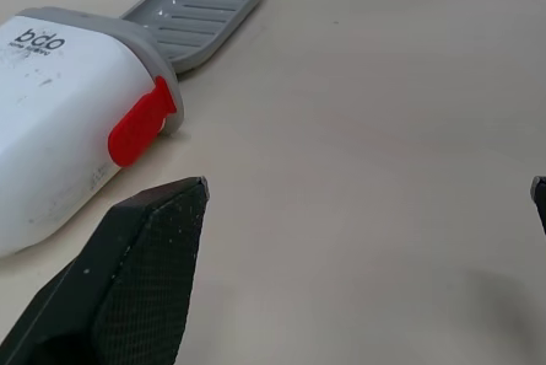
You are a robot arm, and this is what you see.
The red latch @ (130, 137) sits 14.3 cm from the camera.
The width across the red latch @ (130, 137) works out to 1.1 cm.
